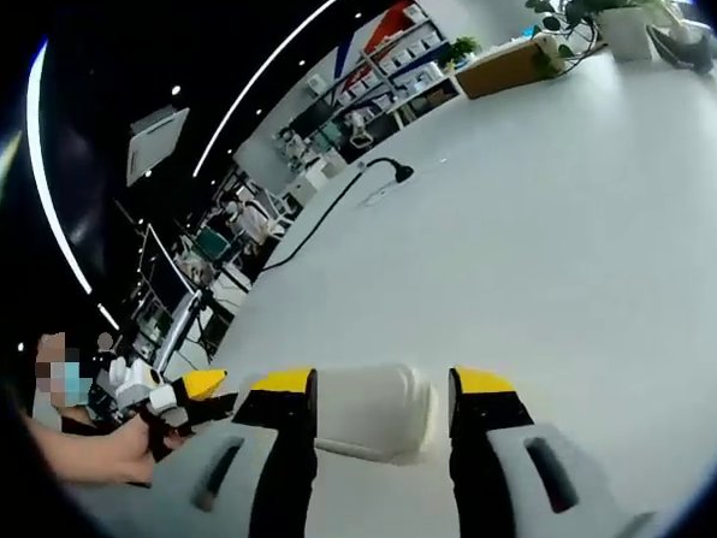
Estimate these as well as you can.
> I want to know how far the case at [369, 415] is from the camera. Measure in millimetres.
roughly 165 mm
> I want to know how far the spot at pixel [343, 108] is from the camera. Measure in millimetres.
roughly 5255 mm
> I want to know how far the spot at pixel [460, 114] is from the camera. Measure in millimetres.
roughly 524 mm
